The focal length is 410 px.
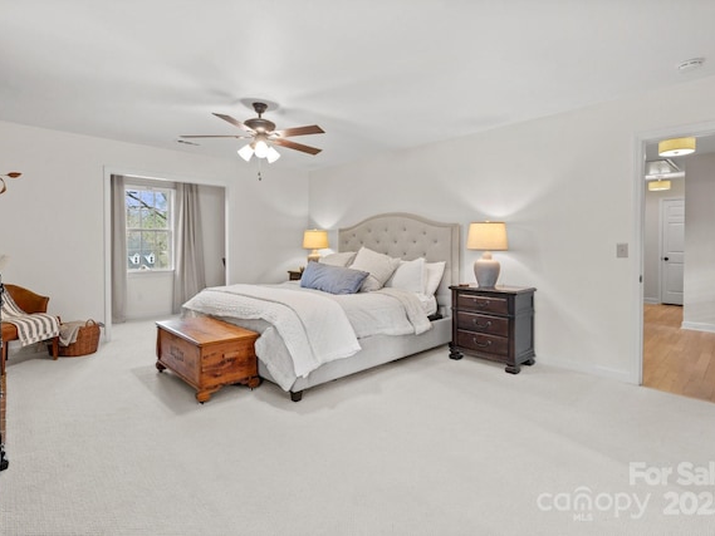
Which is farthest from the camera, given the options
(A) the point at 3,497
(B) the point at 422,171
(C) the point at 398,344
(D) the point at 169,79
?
(B) the point at 422,171

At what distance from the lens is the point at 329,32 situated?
237cm

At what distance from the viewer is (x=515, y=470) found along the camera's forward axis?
2.13 metres

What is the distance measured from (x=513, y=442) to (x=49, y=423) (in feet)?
9.66

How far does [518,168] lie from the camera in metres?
4.14

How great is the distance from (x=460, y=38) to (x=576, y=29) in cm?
65

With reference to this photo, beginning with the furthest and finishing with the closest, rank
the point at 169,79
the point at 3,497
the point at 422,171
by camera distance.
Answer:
the point at 422,171 → the point at 169,79 → the point at 3,497

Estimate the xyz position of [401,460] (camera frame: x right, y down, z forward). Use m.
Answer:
(0.24, 1.06, 2.22)

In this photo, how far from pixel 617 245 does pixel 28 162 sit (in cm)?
588

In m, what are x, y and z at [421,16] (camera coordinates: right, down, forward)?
(0.35, -1.37, 2.21)

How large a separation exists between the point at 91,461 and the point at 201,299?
6.61ft

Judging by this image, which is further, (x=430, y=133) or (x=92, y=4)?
(x=430, y=133)

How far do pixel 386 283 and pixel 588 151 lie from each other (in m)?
2.36

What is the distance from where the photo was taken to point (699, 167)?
18.5 ft

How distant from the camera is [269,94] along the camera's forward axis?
3.33 metres

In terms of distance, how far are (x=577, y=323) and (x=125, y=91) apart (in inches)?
173

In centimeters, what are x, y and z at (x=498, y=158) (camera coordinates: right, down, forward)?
(149, -116, 430)

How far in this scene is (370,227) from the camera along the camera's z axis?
5684mm

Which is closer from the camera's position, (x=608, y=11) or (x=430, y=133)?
(x=608, y=11)

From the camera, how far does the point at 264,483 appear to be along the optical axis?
2.01 metres

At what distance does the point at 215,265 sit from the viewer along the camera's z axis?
7.12 m

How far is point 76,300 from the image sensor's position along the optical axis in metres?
4.65

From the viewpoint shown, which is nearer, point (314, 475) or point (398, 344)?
point (314, 475)
